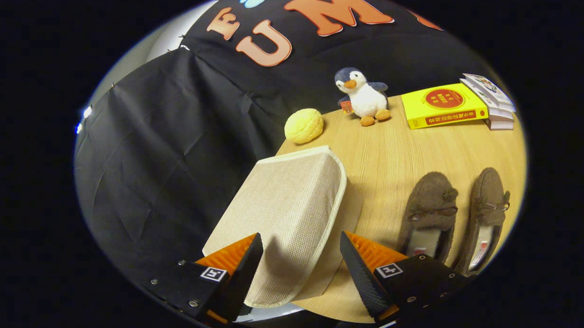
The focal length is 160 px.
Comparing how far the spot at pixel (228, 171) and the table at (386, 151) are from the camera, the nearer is the table at (386, 151).
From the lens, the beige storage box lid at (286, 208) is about 6.8 inches away.
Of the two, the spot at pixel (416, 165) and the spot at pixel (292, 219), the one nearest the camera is the spot at pixel (292, 219).
